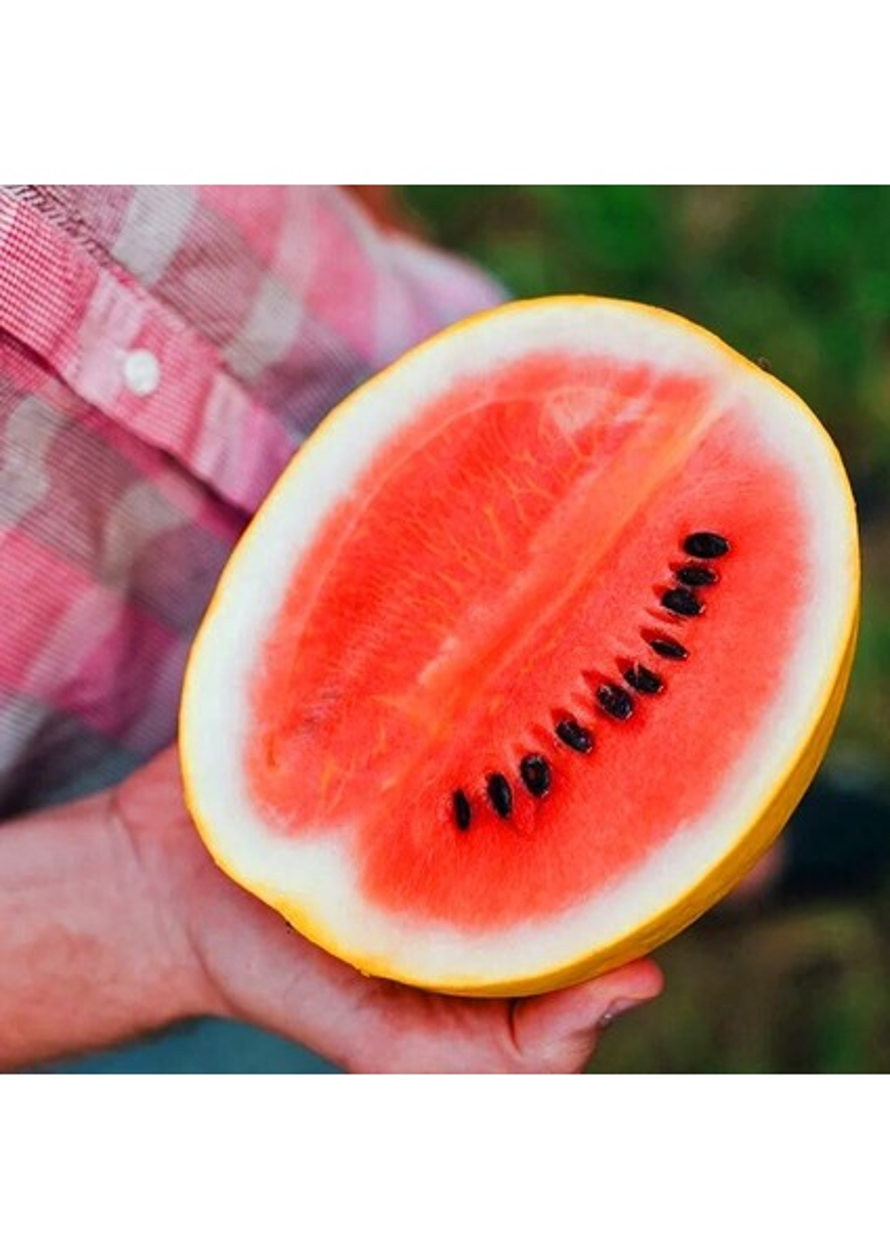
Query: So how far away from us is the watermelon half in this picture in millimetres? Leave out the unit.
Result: 584
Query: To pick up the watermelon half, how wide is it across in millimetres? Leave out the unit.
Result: 172
